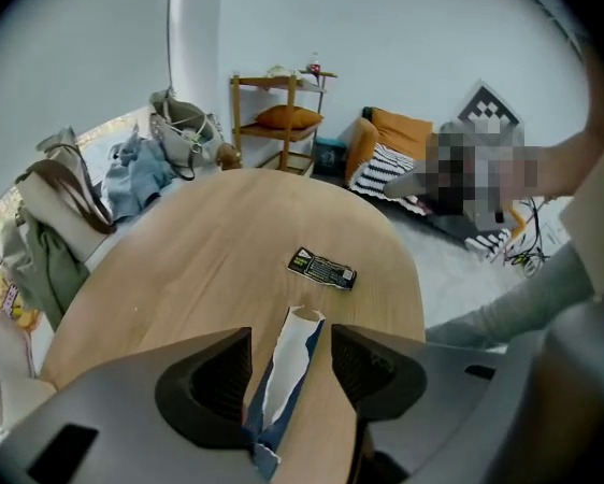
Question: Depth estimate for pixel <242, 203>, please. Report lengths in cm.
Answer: The distance from the camera to pixel <242, 203> is 28.6 cm.

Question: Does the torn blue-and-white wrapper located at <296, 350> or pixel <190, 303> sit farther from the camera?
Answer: Looking at the torn blue-and-white wrapper located at <296, 350> and pixel <190, 303>, the one further back is pixel <190, 303>.

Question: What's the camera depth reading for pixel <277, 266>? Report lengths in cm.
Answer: The distance from the camera to pixel <277, 266> is 21.4 cm.

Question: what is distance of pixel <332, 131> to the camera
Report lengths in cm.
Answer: From the lens, pixel <332, 131> is about 132.2 cm away.

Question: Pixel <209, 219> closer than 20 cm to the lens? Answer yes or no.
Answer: no

